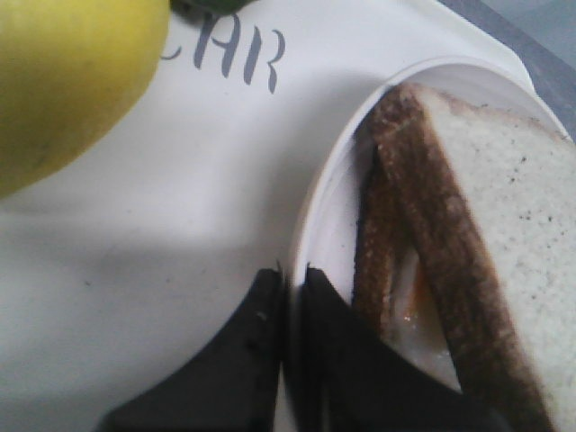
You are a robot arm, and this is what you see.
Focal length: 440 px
<question>How far into the scene is point column 218, row 158, counting from the camera, in cm? Digits only.</question>
<answer>16.1</answer>
<question>How far into the scene is point column 238, row 202, counting from the camera, in cm? Digits only.</question>
<answer>16.3</answer>
<question>How far into the scene is point column 164, row 148, counting from the camera, in cm? Digits only.</question>
<answer>14.9</answer>
<question>How far into the scene is point column 515, row 85, counting from the camera, in cm? Digits only.</question>
<answer>19.1</answer>
<question>How far into the scene is point column 128, row 418, counting from the camera, in cm? Digits only.</question>
<answer>5.9</answer>
<question>How far into the scene is point column 143, row 250, counting from the camera, in cm? Digits only.</question>
<answer>13.7</answer>
